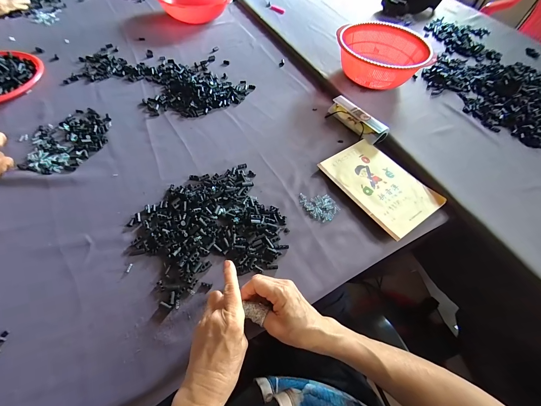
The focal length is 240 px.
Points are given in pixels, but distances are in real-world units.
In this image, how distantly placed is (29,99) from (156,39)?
405mm

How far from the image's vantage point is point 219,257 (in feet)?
1.293

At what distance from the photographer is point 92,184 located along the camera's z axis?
1.537 ft

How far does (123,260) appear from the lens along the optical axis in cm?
39.2

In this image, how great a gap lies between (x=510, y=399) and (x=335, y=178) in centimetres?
64.5

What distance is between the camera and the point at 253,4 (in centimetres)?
95.4

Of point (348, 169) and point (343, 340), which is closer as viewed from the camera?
point (343, 340)

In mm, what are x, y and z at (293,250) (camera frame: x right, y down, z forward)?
(39, 81, 412)

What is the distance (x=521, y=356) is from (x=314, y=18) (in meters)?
1.150

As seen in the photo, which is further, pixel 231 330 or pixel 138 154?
pixel 138 154

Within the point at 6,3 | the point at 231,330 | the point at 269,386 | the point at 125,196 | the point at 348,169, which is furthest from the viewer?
the point at 6,3

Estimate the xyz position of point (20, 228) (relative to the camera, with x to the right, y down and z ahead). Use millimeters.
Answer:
(-427, 44, 414)

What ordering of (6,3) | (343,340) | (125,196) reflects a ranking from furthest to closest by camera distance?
(6,3) > (125,196) > (343,340)

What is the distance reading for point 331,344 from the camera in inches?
11.55

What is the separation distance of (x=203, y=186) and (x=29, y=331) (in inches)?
12.46

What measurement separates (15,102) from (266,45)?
0.696m

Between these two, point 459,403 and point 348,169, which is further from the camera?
point 348,169

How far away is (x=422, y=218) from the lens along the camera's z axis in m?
0.443

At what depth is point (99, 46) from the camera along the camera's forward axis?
750mm

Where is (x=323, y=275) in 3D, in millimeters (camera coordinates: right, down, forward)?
(86, 117, 394)

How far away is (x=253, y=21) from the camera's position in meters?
0.900

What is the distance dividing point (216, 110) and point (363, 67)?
0.394 metres

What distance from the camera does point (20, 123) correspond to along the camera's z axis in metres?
0.546
